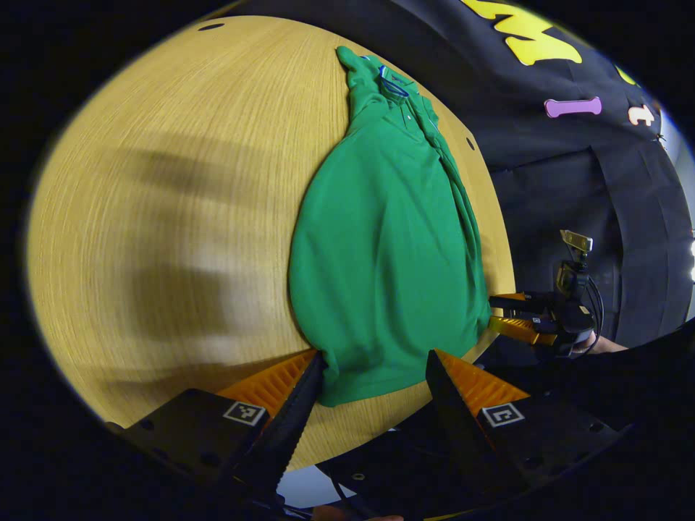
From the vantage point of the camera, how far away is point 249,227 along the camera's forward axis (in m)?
0.132

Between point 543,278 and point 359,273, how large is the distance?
4.067 ft

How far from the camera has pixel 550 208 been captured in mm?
732

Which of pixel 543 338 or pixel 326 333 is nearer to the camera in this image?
pixel 326 333

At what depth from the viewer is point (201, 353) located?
0.324 ft

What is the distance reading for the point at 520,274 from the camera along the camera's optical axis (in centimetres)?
97.7

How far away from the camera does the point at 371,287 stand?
0.180 meters

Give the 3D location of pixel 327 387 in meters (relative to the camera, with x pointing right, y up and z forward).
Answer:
(-0.016, -0.096, 0.134)

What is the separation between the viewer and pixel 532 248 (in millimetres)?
880

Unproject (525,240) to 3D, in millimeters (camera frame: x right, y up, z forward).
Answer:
(876, 122, 897)

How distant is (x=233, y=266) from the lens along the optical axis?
12.2 centimetres

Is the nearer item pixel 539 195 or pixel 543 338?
pixel 543 338

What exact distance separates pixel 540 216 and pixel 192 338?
1236mm

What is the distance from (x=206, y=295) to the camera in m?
0.109

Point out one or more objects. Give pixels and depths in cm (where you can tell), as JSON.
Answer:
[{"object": "green polo shirt", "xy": [380, 253], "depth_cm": 19.1}, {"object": "round wooden table", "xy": [170, 218]}]

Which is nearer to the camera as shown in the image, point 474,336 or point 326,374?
point 326,374

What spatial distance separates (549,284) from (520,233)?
0.368m

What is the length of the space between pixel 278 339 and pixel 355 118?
24.8 centimetres
